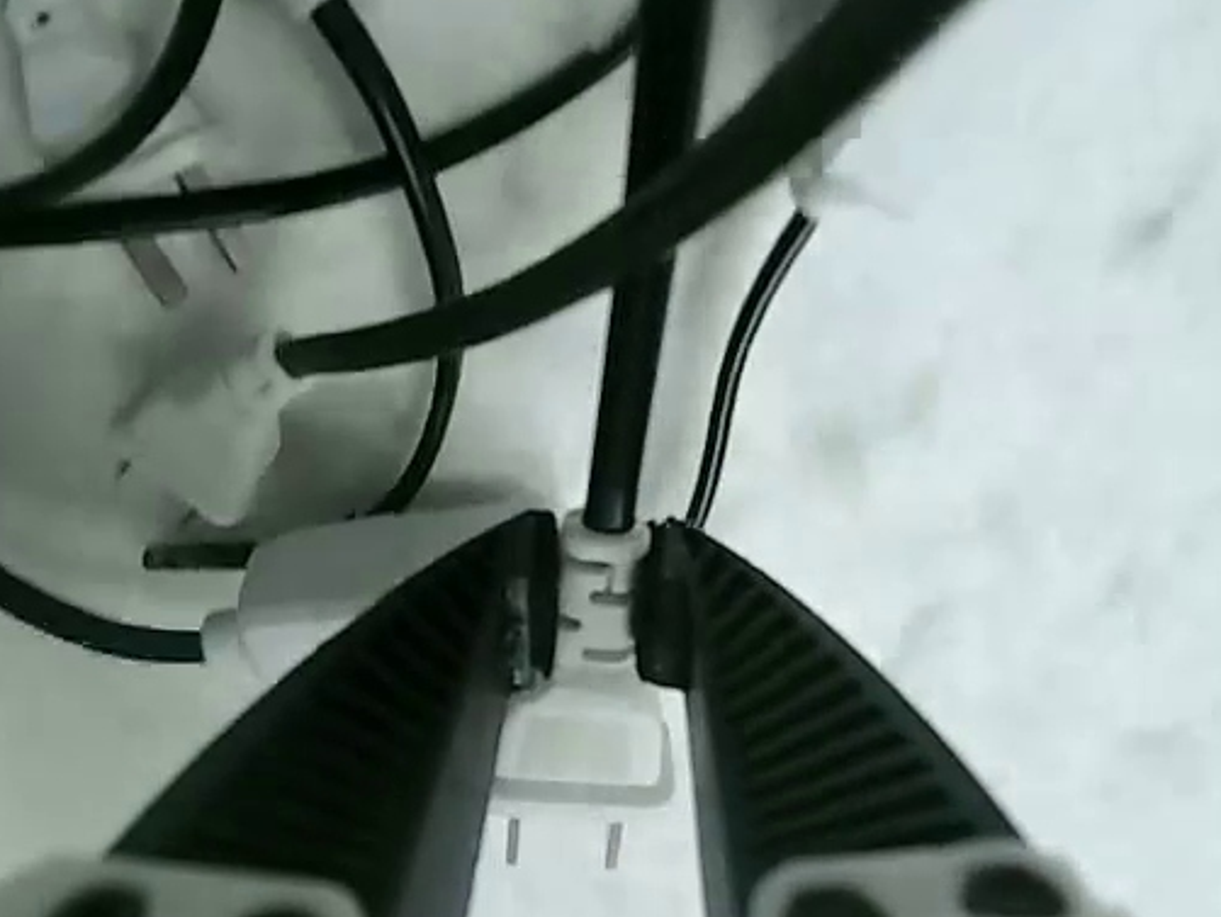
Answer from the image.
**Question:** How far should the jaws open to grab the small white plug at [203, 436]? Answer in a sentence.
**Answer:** I'd put it at 2.0 cm.

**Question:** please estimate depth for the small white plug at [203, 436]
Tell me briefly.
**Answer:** Looks like 16.8 cm.

